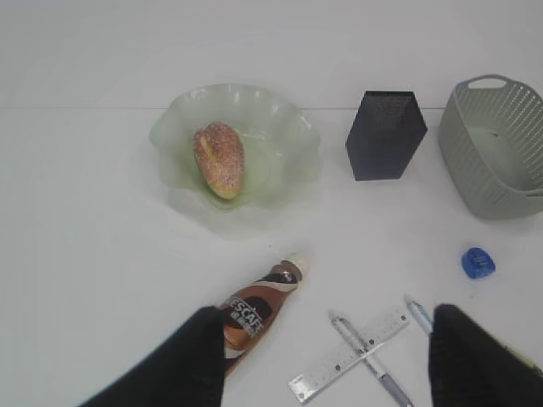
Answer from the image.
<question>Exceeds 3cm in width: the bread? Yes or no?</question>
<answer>yes</answer>
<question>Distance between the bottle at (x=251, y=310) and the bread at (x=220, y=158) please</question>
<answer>about 20.2cm</answer>
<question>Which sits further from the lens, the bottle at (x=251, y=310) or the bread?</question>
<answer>the bread</answer>
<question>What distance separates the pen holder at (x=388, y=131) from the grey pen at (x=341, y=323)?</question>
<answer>about 24.8cm</answer>
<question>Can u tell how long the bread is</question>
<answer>about 10.1cm</answer>
